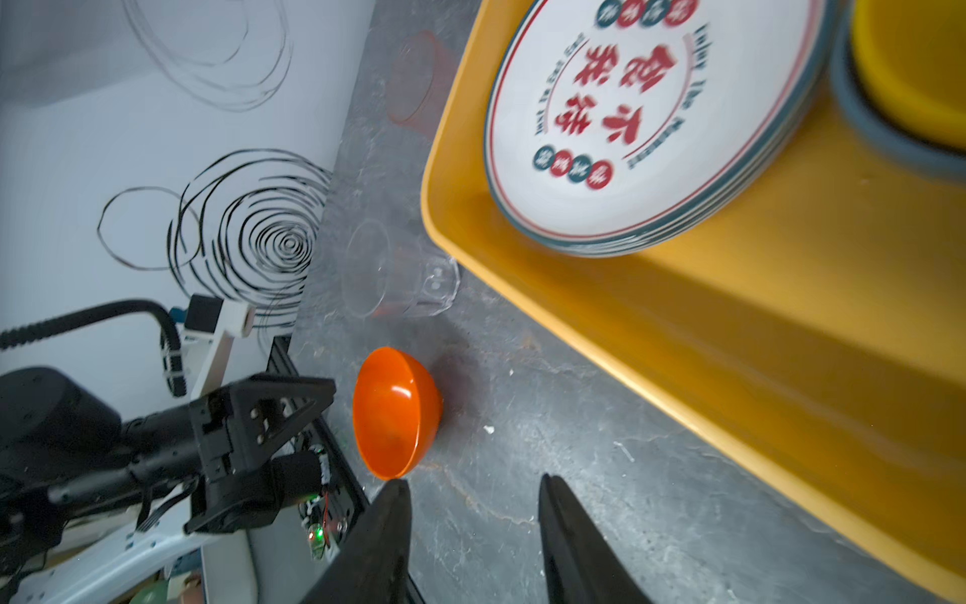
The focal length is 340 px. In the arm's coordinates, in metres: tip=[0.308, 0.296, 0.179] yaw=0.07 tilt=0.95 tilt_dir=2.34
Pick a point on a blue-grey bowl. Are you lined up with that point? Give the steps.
Blue-grey bowl: pixel (857, 125)
Spot straight below the gripper: (644, 423)
Error right in the image ≈ 0.106 m
Error up in the image ≈ 0.119 m
Image right, in the arm's axes = (cos(yaw), sin(yaw)) = (cos(0.07), sin(0.07)) = (0.998, 0.070)
Image up, in the arm's axes = (-sin(yaw), cos(yaw)) = (-0.070, 0.998)
Move = error right · image right + error up · image up = 0.106 · (0.998, 0.070) + 0.119 · (-0.070, 0.998) = (0.097, 0.126) m
Goal = tip + move = (0.308, 0.296) + (0.097, 0.126) = (0.405, 0.422) m
Distance to move = √(0.097² + 0.126²) = 0.159 m
Lined up (within 0.02 m)? 0.159 ≥ 0.02, so no
